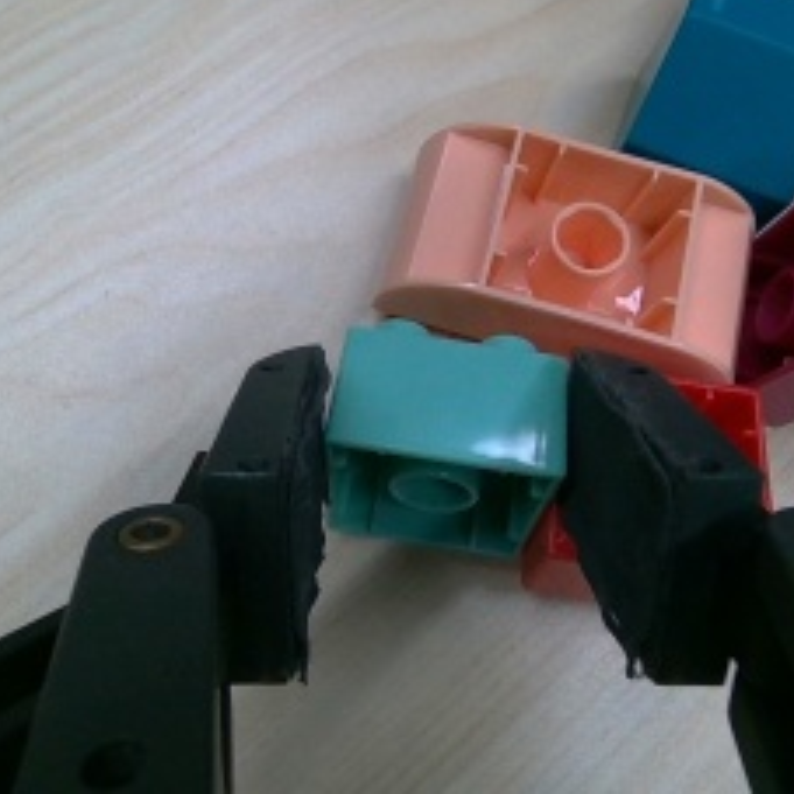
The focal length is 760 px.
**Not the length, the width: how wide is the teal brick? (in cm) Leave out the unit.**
2.7

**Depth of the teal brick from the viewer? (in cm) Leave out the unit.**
8.6

